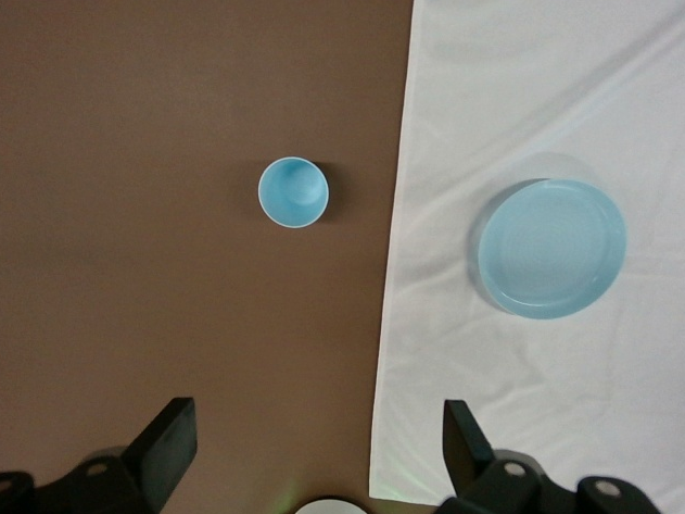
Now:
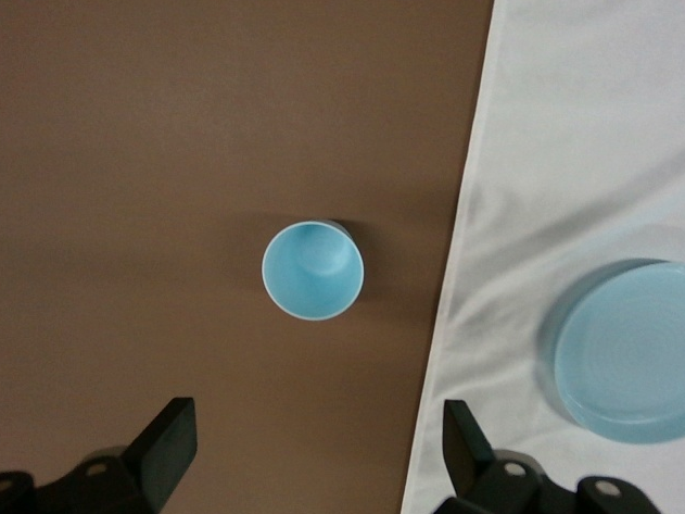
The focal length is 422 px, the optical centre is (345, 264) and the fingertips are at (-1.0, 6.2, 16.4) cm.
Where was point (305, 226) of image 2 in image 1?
[288, 161]
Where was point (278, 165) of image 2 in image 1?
[266, 122]
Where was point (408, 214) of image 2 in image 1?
[363, 154]
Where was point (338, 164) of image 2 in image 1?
[309, 119]
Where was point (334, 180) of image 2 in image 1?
[307, 131]
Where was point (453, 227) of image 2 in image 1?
[397, 162]
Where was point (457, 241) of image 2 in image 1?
[401, 172]
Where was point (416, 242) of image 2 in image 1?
[370, 174]
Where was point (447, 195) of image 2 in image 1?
[391, 138]
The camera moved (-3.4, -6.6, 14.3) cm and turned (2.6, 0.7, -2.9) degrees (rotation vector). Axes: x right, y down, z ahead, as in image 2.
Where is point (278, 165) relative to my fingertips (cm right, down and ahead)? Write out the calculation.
Match in image 1: (266, 122)
Lens distortion: small
With the camera's turn undone = (266, 122) rotated by (-2.6, -0.7, 2.9) degrees = (269, 139)
Shift in y = 139 − 165 = -26 px
Pixels from centre = 139 − 264 = -125 px
Depth = (focal length × move down − pixels from centre × move ahead) / shift = (422 × (-6.6) − (-125) × 14.3) / (-26) = (-2785.2 − (-1787.5)) / (-26) = -997.7 / (-26) = 38.4 cm
Right of the camera = (x − centre x) × depth / focal length = (278 − 345) × 38.4 / 422 = -6.1 cm
Down from the camera = (y − centre y) × depth / focal length = (165 − 264) × 38.4 / 422 = -9.0 cm
From the fingertips = (right, down, depth) − fingertips = (-6.1, -9.0, 38.4) − (-1.0, 6.2, 16.4) = (-5.1, -15.2, 22.0) cm
Between the fingers? no
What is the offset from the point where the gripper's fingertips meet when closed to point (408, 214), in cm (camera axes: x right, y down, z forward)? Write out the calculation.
Match in image 1: (363, 154)
Lens distortion: small
With the camera's turn undone = (363, 154) rotated by (-2.6, -0.7, 2.9) degrees = (363, 175)
Shift in x = 363 − 408 = -45 px
Pixels from centre = 363 − 345 = 18 px
Depth = (focal length × move right − pixels from centre × move ahead) / shift = (422 × (-3.4) − 18 × 14.3) / (-45) = (-1434.8 − 257.4) / (-45) = -1692.2 / (-45) = 37.6 cm
Right of the camera = (x − centre x) × depth / focal length = (408 − 345) × 37.6 / 422 = 5.6 cm
Down from the camera = (y − centre y) × depth / focal length = (214 − 264) × 37.6 / 422 = -4.5 cm
From the fingertips = (right, down, depth) − fingertips = (5.6, -4.5, 37.6) − (-1.0, 6.2, 16.4) = (6.6, -10.7, 21.2) cm
Between the fingers? no
